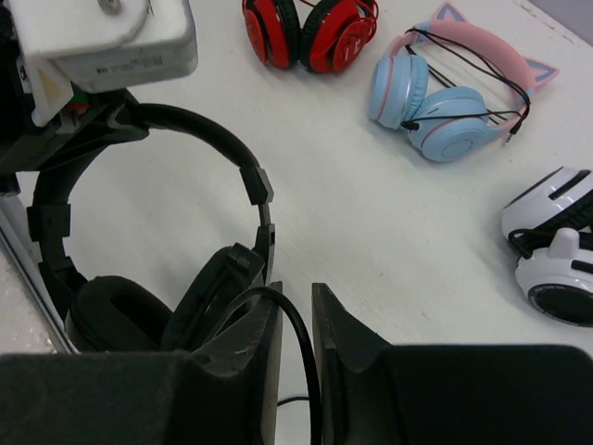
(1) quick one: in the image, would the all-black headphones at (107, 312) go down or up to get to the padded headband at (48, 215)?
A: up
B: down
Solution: A
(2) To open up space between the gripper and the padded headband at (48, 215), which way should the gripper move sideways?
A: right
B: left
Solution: A
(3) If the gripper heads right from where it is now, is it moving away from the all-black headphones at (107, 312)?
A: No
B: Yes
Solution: B
